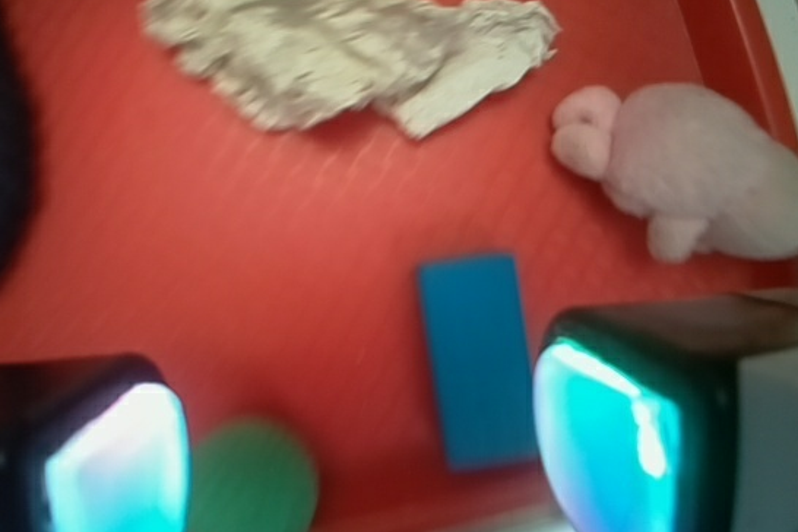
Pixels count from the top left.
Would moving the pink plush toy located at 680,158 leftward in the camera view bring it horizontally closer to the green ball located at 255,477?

Yes.

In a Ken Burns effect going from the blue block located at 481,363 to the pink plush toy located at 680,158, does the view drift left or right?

Right.

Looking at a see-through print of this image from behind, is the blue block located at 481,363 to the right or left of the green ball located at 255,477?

Left.

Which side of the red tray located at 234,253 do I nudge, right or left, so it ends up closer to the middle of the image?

Left.

